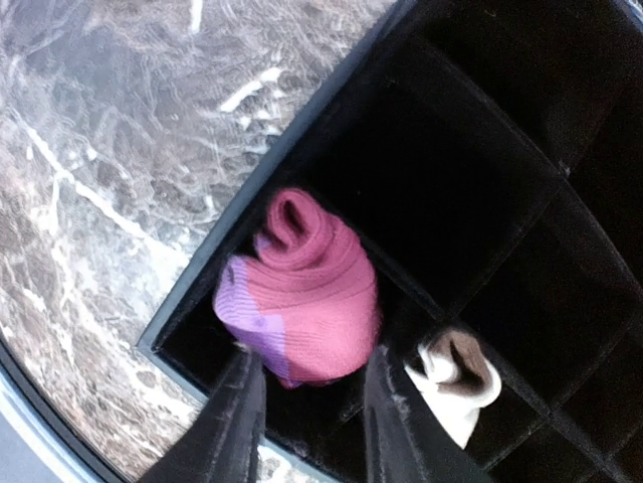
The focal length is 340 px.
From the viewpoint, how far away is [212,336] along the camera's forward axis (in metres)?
0.14

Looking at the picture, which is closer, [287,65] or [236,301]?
[236,301]

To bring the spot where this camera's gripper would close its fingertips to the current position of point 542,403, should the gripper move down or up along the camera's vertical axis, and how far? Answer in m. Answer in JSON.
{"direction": "down", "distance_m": 0.048}

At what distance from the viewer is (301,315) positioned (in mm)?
126

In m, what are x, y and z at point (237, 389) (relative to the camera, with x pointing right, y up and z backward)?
(-0.015, -0.030, -0.064)

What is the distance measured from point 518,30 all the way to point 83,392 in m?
0.39

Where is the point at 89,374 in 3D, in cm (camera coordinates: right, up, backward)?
(-17.7, -10.6, -22.3)

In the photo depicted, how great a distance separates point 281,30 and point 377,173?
9.5cm

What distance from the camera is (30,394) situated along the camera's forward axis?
24.3 cm

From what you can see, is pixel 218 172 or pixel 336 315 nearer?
pixel 336 315

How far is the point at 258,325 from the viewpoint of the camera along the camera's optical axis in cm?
13.6

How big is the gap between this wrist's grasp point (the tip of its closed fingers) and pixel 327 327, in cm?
5.4

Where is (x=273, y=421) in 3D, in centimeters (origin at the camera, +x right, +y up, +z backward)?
(-1.6, -7.3, -12.8)

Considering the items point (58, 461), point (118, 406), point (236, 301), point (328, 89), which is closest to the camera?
point (328, 89)

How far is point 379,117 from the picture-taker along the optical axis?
0.548 feet

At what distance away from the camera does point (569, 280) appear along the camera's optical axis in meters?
0.16

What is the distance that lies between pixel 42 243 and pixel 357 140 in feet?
0.77

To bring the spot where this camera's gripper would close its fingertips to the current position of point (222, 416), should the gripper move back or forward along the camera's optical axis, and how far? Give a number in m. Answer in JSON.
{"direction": "back", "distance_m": 0.026}

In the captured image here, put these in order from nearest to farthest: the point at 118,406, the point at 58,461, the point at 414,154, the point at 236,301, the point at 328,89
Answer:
the point at 328,89
the point at 236,301
the point at 414,154
the point at 118,406
the point at 58,461

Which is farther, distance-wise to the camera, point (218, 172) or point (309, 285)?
point (218, 172)

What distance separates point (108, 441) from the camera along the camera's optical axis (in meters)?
0.24

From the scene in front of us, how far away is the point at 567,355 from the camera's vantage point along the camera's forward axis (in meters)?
0.14

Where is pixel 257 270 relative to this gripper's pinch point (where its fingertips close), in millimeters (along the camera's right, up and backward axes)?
(-19, 21, -35)

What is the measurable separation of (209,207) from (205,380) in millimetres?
98

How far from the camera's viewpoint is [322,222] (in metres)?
0.11

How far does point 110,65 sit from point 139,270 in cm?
13.6

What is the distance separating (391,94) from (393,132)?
20mm
